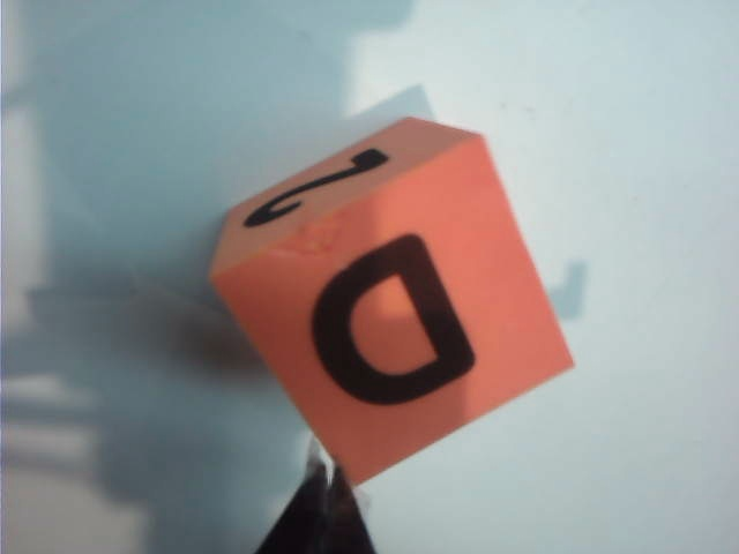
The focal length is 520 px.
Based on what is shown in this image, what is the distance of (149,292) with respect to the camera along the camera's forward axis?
0.14m

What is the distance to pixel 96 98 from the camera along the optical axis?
0.388ft

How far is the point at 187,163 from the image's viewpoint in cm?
12.7

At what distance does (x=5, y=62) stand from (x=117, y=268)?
50 millimetres

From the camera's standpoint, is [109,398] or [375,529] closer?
[109,398]

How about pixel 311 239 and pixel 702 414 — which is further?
pixel 702 414

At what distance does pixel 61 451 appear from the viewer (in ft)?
0.48

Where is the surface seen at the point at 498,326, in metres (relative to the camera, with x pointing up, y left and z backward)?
(-0.009, -0.023, -0.098)

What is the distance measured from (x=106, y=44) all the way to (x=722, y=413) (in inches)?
8.79

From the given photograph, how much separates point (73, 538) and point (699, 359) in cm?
20.7

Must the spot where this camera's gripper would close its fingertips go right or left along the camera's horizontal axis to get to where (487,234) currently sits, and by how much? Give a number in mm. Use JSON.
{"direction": "right", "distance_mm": 28}

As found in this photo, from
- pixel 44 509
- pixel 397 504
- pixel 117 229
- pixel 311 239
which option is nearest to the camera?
pixel 311 239

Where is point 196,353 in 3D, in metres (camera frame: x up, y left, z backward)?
(-0.021, 0.049, -0.144)

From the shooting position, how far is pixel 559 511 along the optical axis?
0.629 ft

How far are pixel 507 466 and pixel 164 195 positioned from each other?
138 mm

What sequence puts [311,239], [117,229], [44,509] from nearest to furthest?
[311,239]
[117,229]
[44,509]

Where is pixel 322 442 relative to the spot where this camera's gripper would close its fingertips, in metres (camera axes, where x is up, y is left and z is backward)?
(0.006, 0.001, -0.003)

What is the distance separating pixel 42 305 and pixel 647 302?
0.567 feet

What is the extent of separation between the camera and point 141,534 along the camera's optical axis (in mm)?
160

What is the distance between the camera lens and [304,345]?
92mm

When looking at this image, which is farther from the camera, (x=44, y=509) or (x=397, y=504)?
(x=397, y=504)

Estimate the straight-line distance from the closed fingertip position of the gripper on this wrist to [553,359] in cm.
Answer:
4.9

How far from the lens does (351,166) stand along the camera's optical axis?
110 mm

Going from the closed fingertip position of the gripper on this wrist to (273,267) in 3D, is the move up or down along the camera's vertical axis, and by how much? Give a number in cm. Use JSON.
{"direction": "up", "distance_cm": 3.8}

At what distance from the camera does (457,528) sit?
0.18m

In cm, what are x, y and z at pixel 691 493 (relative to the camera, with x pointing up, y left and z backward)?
(-8.4, -12.1, -20.2)
